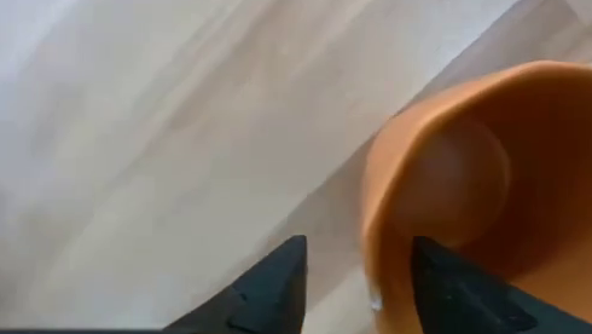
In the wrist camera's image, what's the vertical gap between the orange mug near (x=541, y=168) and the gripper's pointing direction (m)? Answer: up: 0.009 m
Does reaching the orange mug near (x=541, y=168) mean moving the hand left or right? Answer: right
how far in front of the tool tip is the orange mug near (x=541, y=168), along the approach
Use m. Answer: 0.053 m
